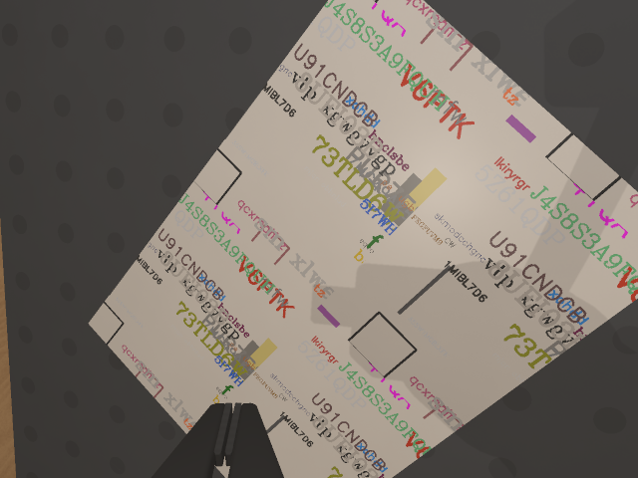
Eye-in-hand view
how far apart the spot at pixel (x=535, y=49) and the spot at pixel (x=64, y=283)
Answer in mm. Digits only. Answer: 330
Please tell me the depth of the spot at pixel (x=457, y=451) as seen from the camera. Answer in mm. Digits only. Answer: 261
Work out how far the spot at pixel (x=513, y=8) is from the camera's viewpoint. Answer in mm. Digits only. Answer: 214
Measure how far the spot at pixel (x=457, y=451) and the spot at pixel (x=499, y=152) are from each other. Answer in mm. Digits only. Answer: 165
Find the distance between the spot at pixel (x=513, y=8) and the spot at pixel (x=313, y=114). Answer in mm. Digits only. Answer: 107
